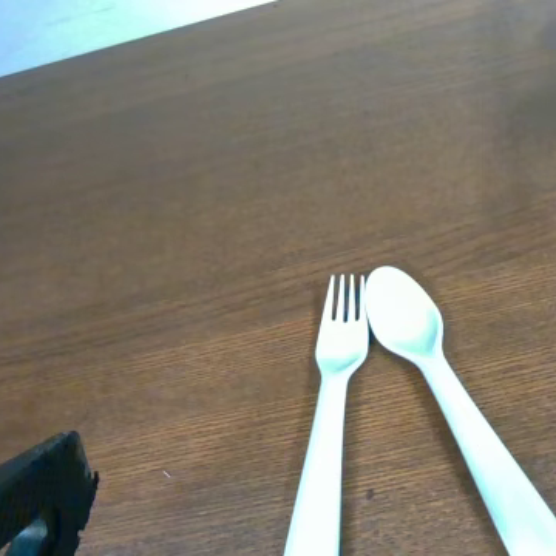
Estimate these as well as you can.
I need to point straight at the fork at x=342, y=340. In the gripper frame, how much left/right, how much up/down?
0.3 cm right, 6.3 cm down
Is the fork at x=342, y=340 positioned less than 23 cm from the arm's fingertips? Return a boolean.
True
